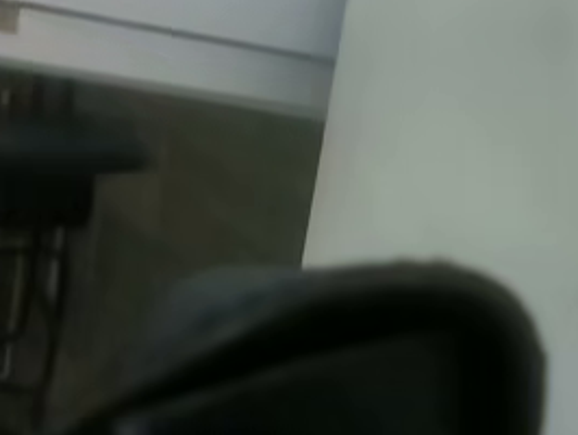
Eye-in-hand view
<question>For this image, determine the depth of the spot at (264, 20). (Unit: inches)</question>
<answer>36.8 inches.</answer>
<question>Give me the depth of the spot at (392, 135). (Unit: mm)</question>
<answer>647 millimetres.</answer>
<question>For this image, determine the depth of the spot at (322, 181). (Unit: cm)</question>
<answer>71.3 centimetres.</answer>
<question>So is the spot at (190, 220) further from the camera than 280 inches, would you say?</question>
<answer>No.</answer>
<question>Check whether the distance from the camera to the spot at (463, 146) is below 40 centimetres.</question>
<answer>No.</answer>
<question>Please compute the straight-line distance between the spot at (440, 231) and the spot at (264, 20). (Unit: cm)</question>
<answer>38.0 centimetres.</answer>
